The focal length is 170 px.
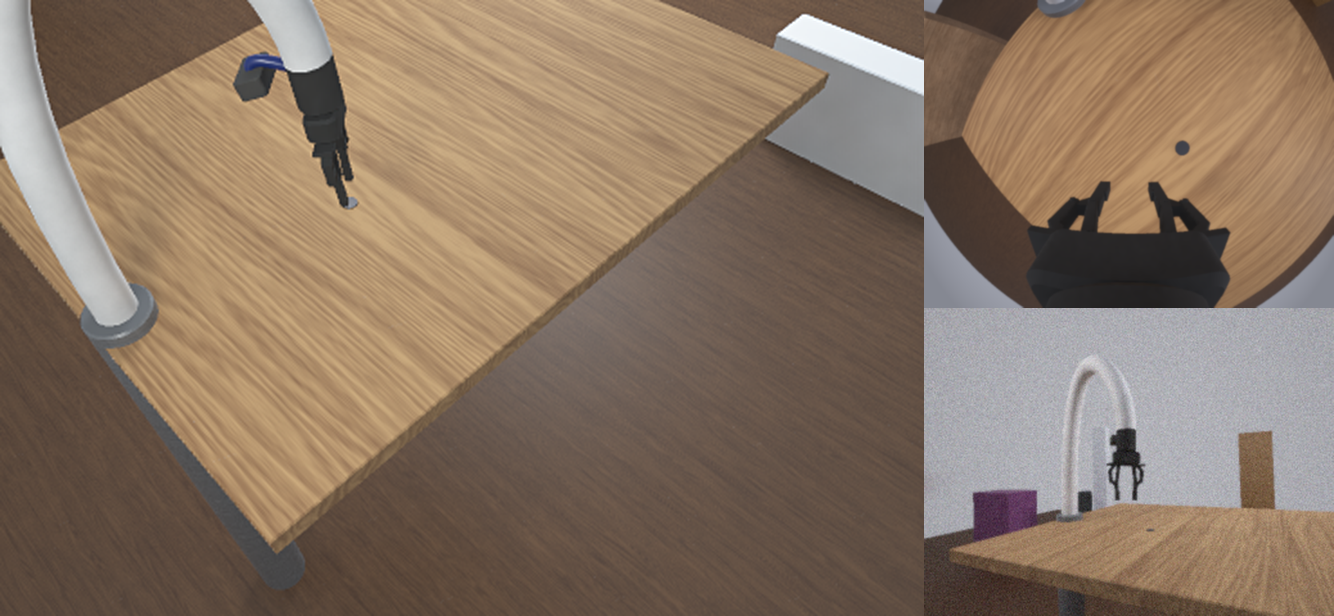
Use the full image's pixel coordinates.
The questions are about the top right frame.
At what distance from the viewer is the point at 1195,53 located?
20.6 cm

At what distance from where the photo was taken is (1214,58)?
8.05 inches

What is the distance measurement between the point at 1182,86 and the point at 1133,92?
7.3cm

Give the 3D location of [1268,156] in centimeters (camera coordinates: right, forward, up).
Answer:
(25.7, 23.4, -0.5)

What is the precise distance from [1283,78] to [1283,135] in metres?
0.107

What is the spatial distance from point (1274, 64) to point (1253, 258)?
456 millimetres

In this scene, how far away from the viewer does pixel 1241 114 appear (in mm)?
222

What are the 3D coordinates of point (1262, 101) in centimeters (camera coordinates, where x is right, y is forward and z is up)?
(22.7, 21.3, 8.9)

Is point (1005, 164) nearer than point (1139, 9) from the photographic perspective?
No

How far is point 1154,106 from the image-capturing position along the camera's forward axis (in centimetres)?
22.9

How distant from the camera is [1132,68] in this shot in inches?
8.57

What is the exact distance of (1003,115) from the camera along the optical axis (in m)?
0.244

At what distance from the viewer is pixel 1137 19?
197 mm

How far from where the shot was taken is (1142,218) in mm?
274

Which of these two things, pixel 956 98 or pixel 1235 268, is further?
pixel 956 98

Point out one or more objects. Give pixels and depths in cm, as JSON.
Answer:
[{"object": "coin", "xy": [1182, 148], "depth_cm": 23.9}]

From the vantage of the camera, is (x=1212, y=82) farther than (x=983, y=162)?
No

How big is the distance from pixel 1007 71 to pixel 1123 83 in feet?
0.719
